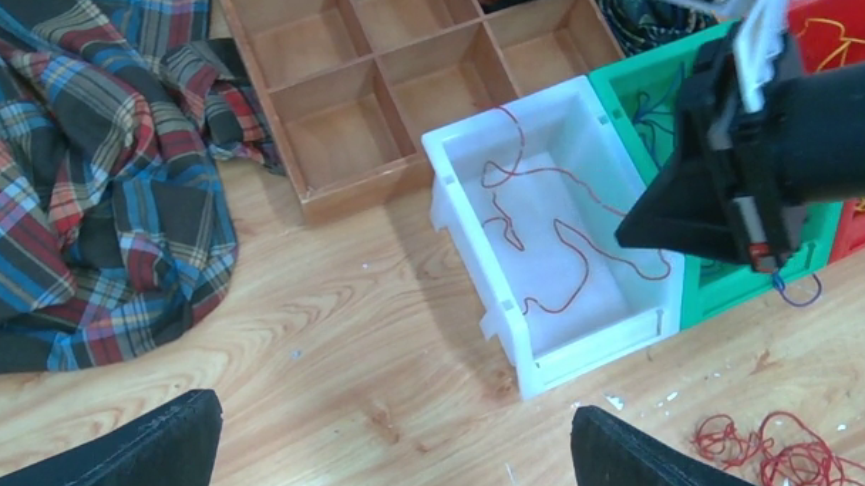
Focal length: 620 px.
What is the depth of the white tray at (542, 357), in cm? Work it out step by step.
Real span ≈ 18.3 cm
Opposite edges: (499, 110), (612, 360)
Apparent span = √((612 - 499)² + (360 - 110)²) = 274 px
Distance from the camera = focal length · real span / apparent span = 620 · 18.3 / 274 = 41.4 cm
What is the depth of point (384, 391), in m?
0.441
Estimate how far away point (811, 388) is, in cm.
44.8
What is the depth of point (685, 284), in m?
0.397
